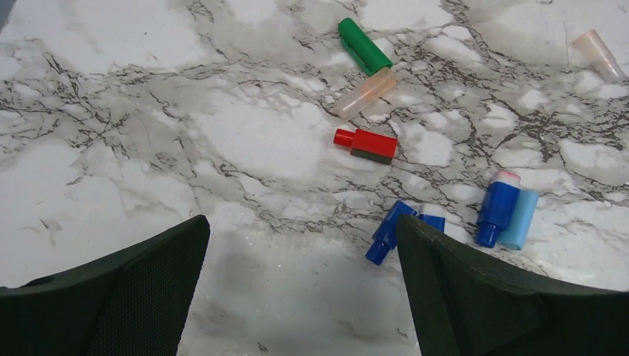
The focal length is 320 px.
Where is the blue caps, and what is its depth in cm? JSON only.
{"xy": [389, 231], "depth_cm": 15.9}
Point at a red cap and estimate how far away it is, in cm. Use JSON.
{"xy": [367, 144], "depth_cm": 17.3}
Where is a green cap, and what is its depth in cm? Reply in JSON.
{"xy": [363, 45], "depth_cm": 19.0}
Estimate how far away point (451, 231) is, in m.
0.171
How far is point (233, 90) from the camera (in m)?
0.198
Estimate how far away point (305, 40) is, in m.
0.205
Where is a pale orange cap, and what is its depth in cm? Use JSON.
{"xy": [363, 92], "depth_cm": 18.3}
